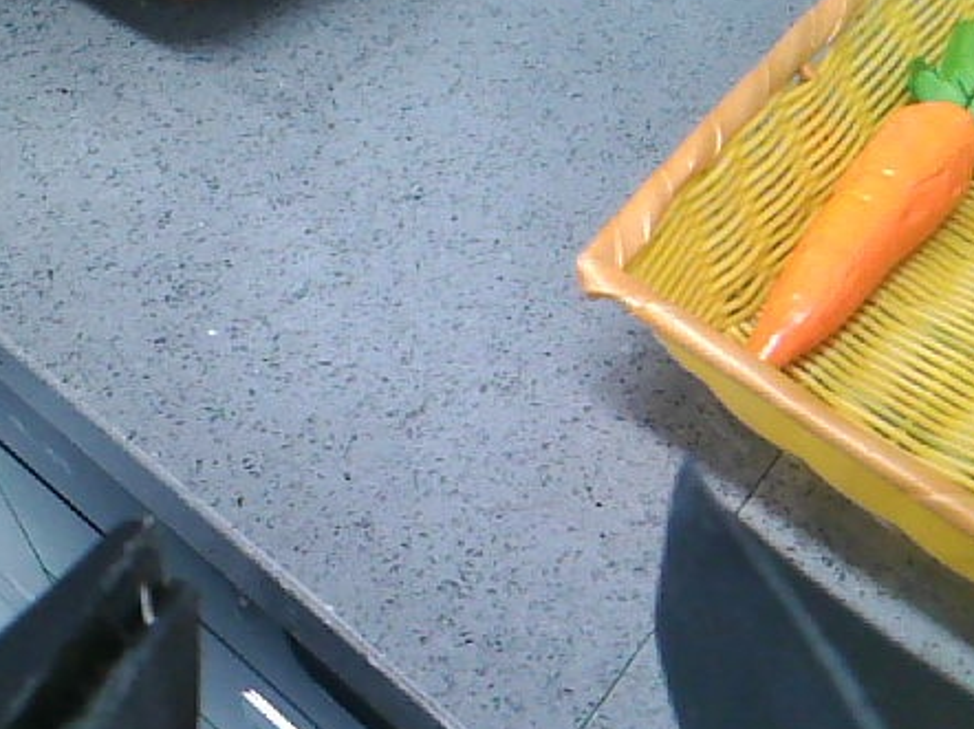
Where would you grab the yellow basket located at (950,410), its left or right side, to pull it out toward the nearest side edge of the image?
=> right
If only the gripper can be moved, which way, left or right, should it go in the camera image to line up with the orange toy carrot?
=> right
